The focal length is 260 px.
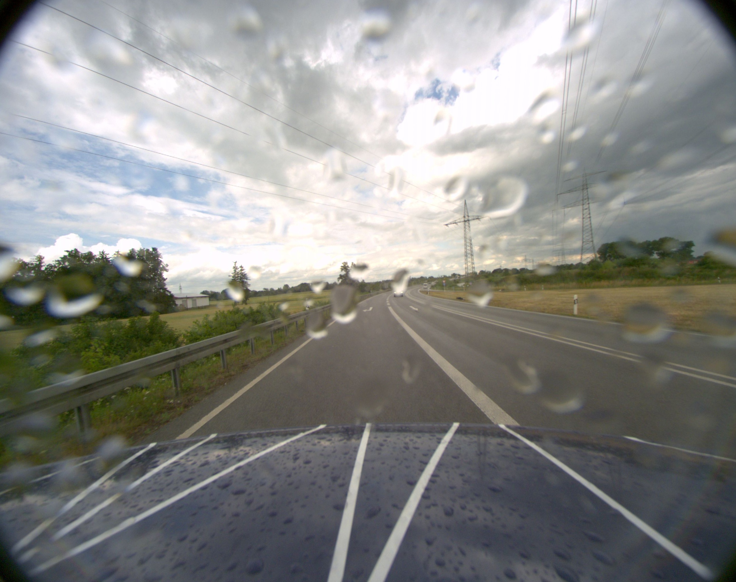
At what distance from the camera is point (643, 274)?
177ft

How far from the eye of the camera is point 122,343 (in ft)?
22.4

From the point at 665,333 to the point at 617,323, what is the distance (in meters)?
2.12

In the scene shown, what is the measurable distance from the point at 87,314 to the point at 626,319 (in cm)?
11921

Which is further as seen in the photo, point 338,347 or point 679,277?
point 679,277

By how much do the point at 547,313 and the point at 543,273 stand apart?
66.8 meters

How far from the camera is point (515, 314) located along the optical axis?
15.0m

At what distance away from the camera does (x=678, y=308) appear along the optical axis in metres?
14.4

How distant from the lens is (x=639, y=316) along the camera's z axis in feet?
40.5

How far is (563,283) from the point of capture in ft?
201

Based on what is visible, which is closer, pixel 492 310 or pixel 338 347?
pixel 338 347

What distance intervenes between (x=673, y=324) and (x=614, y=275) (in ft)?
208

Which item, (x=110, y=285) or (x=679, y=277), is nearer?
(x=679, y=277)

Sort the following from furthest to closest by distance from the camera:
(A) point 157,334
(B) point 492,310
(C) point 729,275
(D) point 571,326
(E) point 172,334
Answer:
(C) point 729,275
(B) point 492,310
(D) point 571,326
(A) point 157,334
(E) point 172,334

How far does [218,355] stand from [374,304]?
23.3 meters

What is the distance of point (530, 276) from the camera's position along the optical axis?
235 feet

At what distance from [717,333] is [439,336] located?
8665 mm

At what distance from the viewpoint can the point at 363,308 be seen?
77.1 feet

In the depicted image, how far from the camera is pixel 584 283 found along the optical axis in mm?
58209

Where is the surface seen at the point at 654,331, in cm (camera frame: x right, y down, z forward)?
(962, 126, 871)

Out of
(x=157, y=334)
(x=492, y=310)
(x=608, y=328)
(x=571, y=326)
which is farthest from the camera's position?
(x=492, y=310)

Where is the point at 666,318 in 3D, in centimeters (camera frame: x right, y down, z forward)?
(1289, 108, 1122)

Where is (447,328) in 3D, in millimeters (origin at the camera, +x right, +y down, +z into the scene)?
(3275, 1428, 10864)
